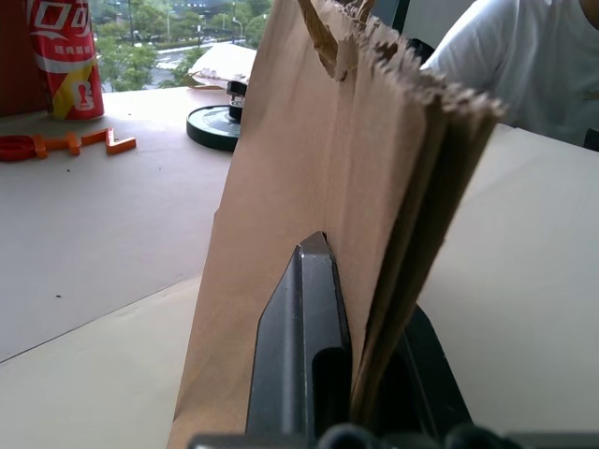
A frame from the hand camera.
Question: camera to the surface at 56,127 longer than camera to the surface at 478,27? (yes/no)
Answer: no

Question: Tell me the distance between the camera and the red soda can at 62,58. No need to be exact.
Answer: 366 mm

